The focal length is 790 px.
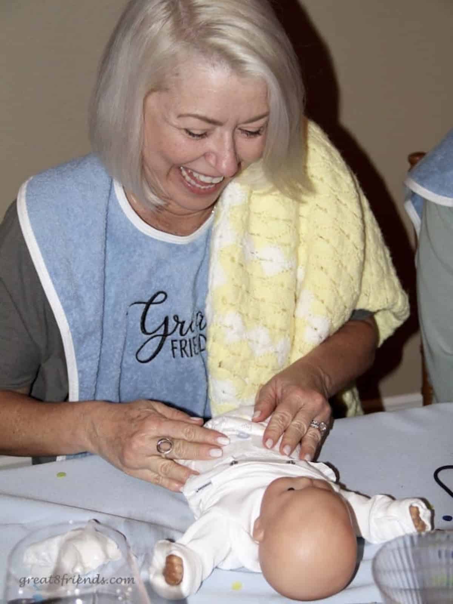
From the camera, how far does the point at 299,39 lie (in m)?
2.13

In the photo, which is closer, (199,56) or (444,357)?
(199,56)

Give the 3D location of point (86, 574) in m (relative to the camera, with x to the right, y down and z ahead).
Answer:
(-0.13, 0.26, 0.75)

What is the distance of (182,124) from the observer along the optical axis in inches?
48.2

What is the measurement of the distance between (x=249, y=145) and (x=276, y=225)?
216mm

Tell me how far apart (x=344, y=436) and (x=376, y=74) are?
1362 mm

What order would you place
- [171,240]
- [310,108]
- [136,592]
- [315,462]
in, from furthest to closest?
1. [310,108]
2. [171,240]
3. [315,462]
4. [136,592]

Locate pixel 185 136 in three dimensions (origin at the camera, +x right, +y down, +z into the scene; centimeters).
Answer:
(-6, -26, 124)

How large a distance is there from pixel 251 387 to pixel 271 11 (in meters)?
0.66

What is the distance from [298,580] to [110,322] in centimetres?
64

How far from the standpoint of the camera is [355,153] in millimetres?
2328

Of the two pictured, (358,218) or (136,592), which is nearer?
(136,592)

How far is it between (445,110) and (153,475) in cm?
168

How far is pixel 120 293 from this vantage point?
1.39m

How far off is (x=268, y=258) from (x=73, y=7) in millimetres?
919

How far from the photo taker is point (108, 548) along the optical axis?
791 mm

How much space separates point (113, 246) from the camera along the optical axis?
139cm

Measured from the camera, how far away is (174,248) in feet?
4.70

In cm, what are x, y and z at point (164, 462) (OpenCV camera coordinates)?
(-9, 23, 110)

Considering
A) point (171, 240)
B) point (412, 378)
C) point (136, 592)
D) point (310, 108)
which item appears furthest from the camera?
point (412, 378)

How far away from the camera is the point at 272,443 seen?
1.14 metres

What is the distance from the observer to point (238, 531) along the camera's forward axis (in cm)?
96

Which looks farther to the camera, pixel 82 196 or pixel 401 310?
pixel 401 310
